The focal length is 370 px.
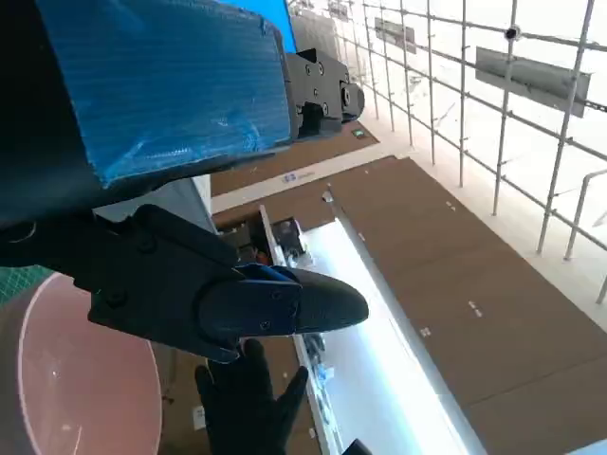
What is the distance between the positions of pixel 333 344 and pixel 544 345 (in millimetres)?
1218

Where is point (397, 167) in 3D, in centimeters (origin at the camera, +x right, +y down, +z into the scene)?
(91.0, -59.8, 354.3)

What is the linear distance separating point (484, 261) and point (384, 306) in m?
0.719

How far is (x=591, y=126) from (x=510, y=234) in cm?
93.6

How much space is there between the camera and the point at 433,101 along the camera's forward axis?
357.6cm

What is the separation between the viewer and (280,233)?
321.8 centimetres

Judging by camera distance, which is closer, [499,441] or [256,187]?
[499,441]

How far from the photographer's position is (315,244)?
319.5 cm

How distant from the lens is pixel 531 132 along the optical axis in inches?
102.35

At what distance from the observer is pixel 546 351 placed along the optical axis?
6.061 ft

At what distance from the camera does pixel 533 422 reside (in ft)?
5.308

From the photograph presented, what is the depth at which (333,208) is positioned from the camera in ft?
11.258

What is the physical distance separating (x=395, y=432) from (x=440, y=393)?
0.326 m

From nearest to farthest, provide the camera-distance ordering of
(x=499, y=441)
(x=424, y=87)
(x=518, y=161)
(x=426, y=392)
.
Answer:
(x=499, y=441), (x=426, y=392), (x=518, y=161), (x=424, y=87)

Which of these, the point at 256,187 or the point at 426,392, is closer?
the point at 426,392

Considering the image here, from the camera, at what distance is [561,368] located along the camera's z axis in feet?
5.792

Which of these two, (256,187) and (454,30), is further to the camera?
(256,187)

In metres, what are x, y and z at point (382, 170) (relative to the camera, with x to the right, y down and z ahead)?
(0.769, -0.573, 3.564)

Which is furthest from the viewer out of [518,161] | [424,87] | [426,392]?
[424,87]

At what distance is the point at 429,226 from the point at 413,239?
0.186m

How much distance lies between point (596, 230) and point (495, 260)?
695 millimetres

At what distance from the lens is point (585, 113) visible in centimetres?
217.4

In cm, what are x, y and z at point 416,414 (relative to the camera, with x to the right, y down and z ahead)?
(63.4, 102.3, 204.3)
